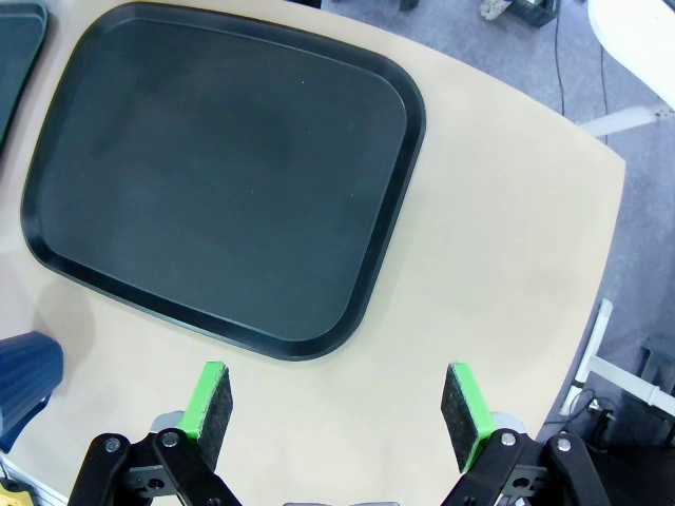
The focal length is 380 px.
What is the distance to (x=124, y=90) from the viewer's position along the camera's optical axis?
11.30 inches

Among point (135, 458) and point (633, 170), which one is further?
point (633, 170)

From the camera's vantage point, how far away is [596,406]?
1349 mm

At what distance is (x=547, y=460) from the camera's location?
0.09 m

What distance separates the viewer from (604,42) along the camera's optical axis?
0.32 meters

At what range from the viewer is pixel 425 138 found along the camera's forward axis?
1.032 ft

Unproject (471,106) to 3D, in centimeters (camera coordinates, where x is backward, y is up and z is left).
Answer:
(-31.5, 14.4, -12.3)

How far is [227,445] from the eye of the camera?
329 millimetres

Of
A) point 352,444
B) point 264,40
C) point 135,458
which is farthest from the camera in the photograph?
point 352,444

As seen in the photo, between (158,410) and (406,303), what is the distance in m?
0.26

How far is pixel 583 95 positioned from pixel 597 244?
1.35 m

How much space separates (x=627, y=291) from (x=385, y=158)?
163.5cm

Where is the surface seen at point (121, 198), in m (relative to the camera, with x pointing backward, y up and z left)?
(-0.297, 0.058, 0.192)

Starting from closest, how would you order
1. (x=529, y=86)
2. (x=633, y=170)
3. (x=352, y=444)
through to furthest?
(x=352, y=444)
(x=529, y=86)
(x=633, y=170)

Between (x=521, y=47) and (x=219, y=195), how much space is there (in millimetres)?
1434

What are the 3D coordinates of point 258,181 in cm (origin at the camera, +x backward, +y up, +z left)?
(-30.5, 6.8, 6.5)

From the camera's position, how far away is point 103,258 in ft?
0.98

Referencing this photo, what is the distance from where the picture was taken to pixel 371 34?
11.98 inches

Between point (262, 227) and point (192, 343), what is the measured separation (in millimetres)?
121

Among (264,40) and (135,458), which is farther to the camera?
(264,40)

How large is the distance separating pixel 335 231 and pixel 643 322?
181.8 centimetres

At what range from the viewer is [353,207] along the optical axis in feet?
1.02

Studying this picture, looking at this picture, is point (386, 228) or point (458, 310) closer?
point (386, 228)
